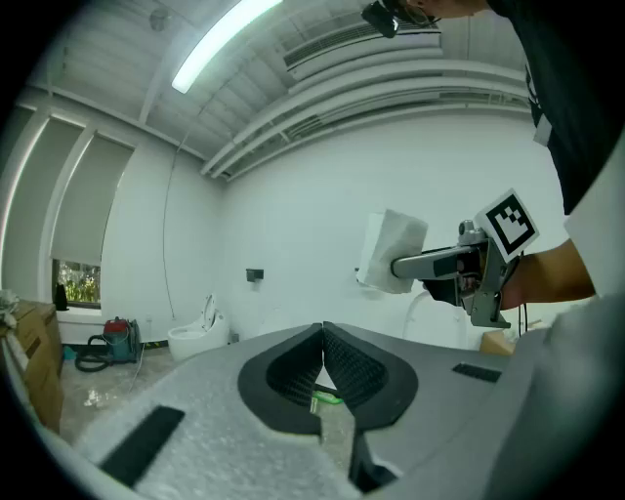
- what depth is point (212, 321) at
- approx. 125.8 cm
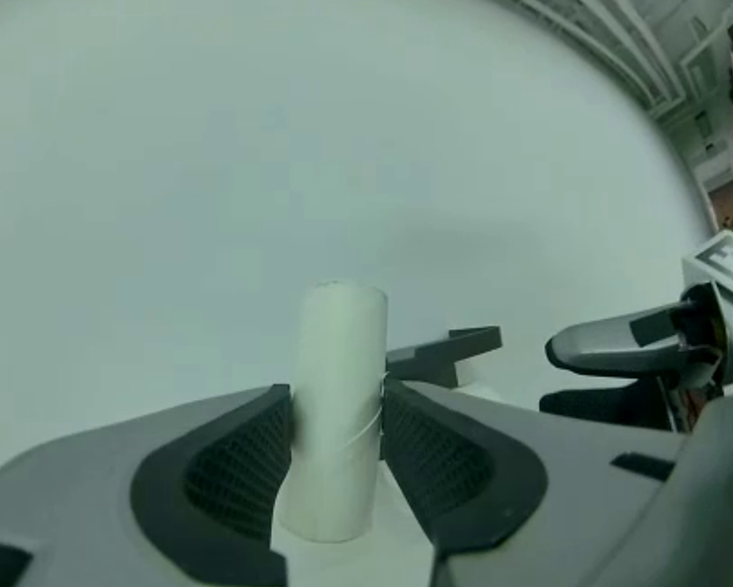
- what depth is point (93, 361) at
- approx. 20.0 cm
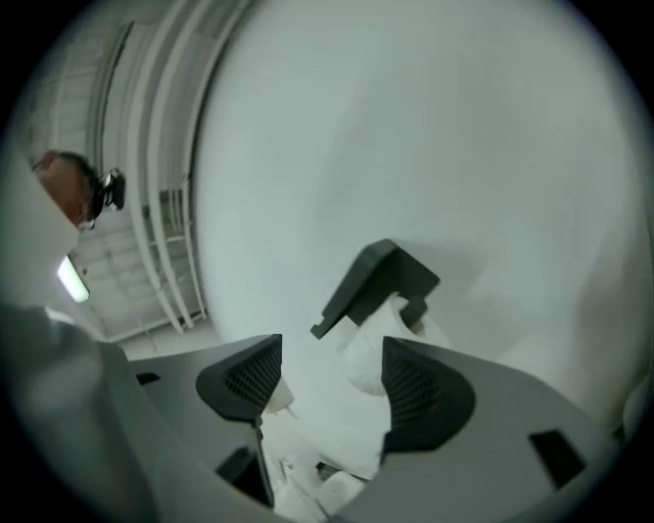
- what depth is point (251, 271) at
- approx. 52.5 cm
